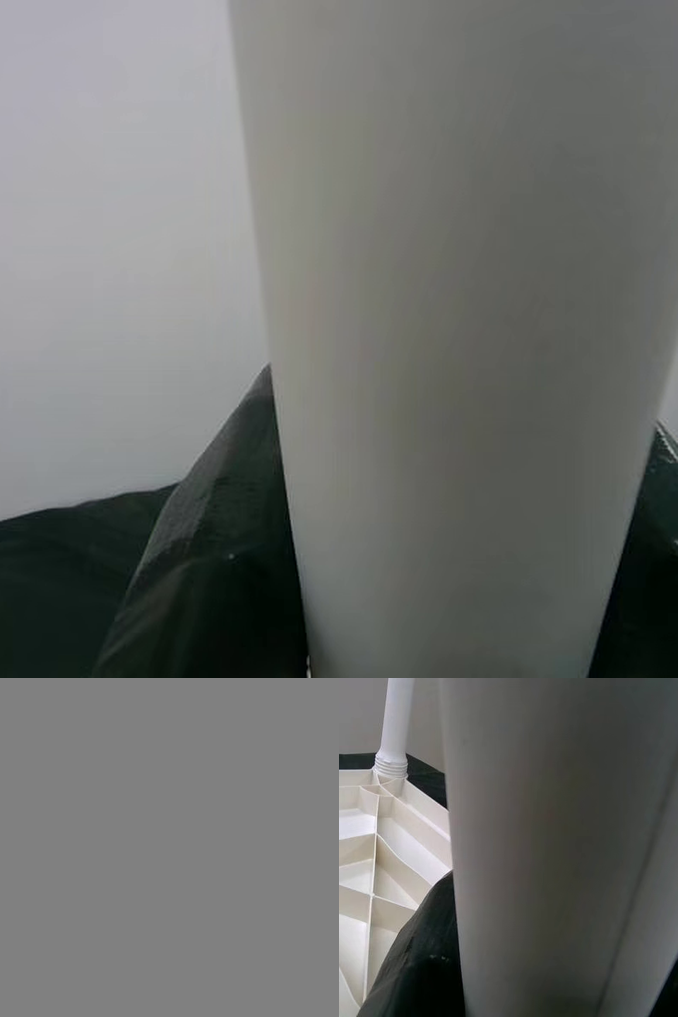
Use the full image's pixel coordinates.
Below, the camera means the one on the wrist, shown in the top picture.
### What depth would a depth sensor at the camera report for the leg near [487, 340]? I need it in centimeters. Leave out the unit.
5.3

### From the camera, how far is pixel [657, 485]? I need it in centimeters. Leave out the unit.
6.0

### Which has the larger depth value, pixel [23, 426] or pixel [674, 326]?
pixel [23, 426]

